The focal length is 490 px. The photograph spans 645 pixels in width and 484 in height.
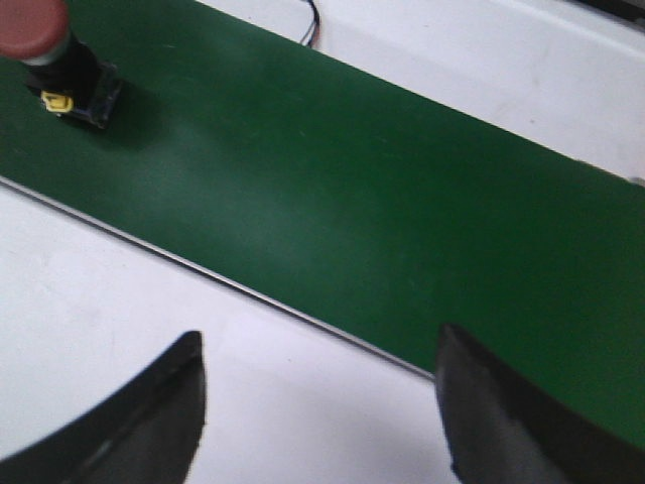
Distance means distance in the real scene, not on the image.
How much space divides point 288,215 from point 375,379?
0.424ft

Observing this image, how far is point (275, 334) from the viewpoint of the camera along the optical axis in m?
0.334

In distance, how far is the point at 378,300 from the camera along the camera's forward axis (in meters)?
0.273

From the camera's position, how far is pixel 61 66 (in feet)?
0.828

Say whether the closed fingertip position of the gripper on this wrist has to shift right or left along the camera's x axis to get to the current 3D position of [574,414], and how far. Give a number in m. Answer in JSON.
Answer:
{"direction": "right", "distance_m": 0.037}

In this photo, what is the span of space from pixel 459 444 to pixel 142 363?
270 millimetres

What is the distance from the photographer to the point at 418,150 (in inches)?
11.60

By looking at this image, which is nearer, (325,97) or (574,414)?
(574,414)

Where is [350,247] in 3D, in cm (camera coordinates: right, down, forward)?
(1.7, 1.0, 27.9)

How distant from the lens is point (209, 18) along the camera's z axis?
0.310 m

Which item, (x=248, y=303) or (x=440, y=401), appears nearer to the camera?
(x=440, y=401)

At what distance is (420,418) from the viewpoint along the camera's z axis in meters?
0.325

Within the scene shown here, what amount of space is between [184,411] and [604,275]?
263 millimetres

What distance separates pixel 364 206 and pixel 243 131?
3.29 inches

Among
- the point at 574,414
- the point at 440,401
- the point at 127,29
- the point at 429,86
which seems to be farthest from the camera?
the point at 429,86

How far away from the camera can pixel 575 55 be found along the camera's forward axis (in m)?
0.396

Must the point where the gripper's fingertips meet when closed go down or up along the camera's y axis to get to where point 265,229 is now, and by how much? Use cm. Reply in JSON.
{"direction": "up", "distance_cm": 3.2}

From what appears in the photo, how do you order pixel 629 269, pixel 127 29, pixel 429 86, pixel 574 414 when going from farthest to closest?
pixel 429 86
pixel 127 29
pixel 629 269
pixel 574 414

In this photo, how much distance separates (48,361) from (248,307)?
131 mm

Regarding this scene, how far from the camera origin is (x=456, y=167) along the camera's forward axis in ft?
0.961

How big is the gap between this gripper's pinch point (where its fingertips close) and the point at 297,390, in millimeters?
222

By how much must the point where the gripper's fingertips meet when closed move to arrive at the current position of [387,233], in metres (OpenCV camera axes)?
(0.036, -0.030, 0.165)

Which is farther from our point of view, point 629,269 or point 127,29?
point 127,29

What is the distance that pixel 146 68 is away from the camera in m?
0.300

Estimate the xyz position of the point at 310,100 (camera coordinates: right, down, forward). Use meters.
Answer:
(-0.005, -0.078, 0.299)

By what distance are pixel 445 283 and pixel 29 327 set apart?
26.7cm

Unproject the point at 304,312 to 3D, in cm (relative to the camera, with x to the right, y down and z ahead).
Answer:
(-0.8, 4.4, 26.9)
